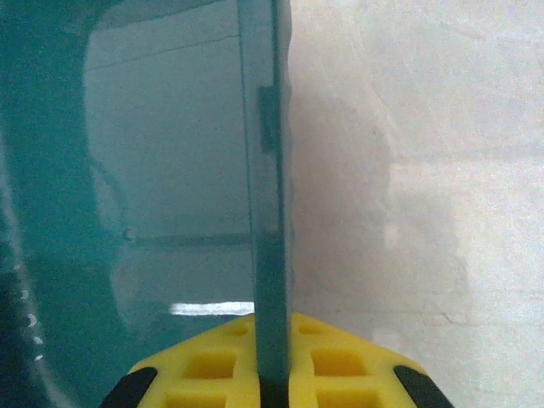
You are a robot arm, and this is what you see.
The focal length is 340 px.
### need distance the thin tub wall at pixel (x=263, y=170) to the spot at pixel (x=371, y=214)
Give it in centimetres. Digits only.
11.7

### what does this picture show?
a close-up from a gripper camera of yellow gripper fingers at the thin edge of a teal plastic container, with a pale surface on the right.

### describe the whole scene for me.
a shiny teal container fills the left side, with its thin edge running down the middle of the view. on the right is a pale, off-white surface with soft shadows on it. two yellow gripper fingers with dark parts at their outer edges sit at the bottom, one on each side of the container's edge.

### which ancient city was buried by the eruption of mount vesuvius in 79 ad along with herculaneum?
pompeii was buried along with herculaneum.

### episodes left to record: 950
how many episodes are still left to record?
there are 950 episodes left to record.

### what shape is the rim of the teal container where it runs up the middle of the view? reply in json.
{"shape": "long, thin, straight strip"}

